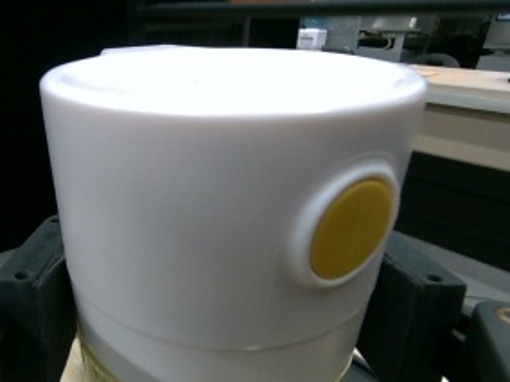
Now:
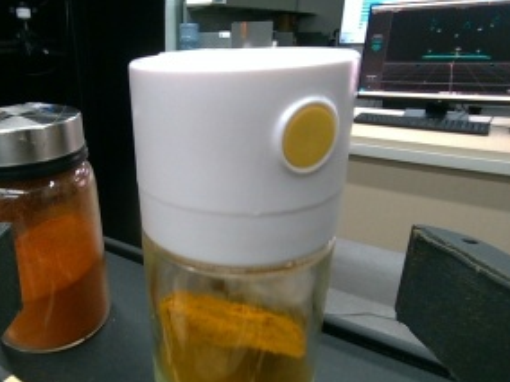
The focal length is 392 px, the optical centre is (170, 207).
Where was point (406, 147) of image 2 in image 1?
out of view
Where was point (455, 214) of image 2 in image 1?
out of view
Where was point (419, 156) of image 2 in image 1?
out of view
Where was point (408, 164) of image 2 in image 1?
out of view
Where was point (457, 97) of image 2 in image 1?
out of view
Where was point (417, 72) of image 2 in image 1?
out of view
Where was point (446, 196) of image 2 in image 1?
out of view
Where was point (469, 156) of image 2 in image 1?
out of view
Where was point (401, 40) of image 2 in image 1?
out of view
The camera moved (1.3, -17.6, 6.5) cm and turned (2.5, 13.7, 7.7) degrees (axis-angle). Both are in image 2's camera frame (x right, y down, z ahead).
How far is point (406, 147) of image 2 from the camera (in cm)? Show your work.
In image 1: out of view, so can't triangulate
Estimated depth ≈ 134.3 cm
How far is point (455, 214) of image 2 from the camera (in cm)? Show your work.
In image 1: out of view, so can't triangulate
Estimated depth ≈ 128.3 cm
